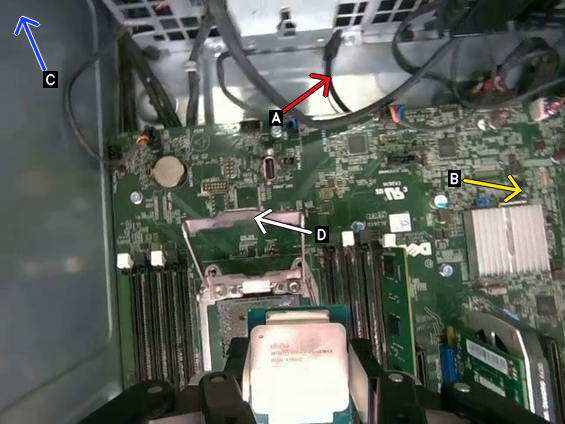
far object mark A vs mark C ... Mark A.
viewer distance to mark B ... 22.4 centimetres.
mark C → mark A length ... 17.0 centimetres.
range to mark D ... 22.5 centimetres.
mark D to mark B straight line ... 17.1 centimetres.
